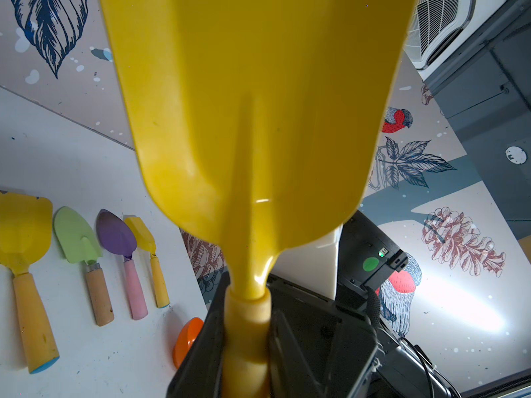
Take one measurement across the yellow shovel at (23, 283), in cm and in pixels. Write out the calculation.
Real size ≈ 18.7 cm
Edges: (19, 194), (27, 362)
Size in pixels = √((27 - 19)² + (362 - 194)²) = 168 px
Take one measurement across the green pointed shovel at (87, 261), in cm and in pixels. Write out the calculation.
Real size ≈ 19.0 cm
Edges: (63, 206), (113, 319)
Size in pixels = √((113 - 63)² + (319 - 206)²) = 124 px
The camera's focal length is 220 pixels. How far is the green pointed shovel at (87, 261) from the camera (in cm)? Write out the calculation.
Distance from the camera = focal length × real size / size in pixels = 220 × 19.0 / 124 = 33.7 cm
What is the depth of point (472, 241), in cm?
67.4
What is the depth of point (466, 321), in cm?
66.3
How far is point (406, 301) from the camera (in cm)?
69.5
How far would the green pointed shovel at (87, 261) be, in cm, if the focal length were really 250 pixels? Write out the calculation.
Distance from the camera = focal length × real size / size in pixels = 250 × 19.0 / 124 = 38.3 cm
